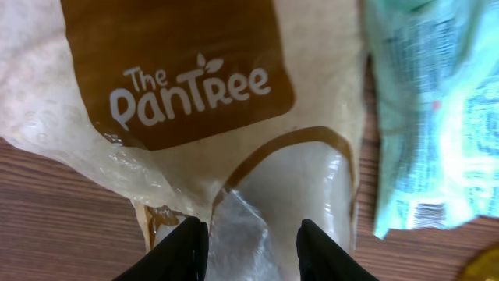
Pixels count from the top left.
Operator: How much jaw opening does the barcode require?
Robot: 16 millimeters
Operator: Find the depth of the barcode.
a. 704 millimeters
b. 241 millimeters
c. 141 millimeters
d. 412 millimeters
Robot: c. 141 millimeters
